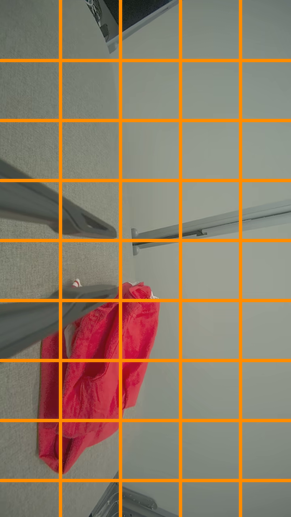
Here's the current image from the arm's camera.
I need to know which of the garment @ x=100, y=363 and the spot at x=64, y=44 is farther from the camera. The spot at x=64, y=44.
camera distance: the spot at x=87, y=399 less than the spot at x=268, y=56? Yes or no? Yes.
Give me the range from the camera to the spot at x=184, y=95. 766 mm.
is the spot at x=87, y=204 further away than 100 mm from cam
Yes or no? Yes.
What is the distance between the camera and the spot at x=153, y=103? 830 mm.
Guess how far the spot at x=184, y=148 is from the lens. 754 mm.
